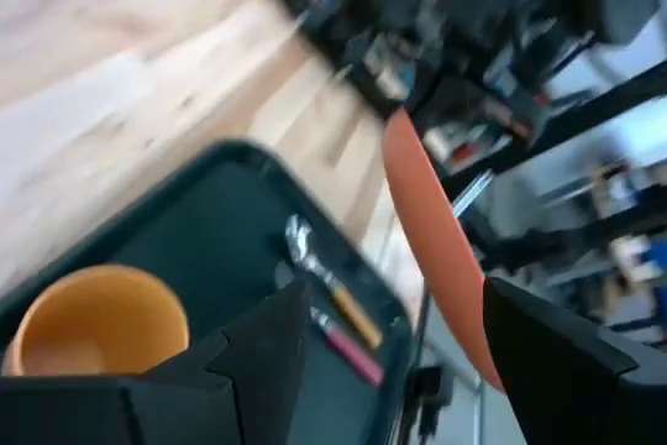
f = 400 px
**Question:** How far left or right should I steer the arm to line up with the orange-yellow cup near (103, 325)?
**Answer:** Left by 18.2 cm

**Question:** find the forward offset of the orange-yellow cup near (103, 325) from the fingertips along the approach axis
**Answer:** 13.0 cm

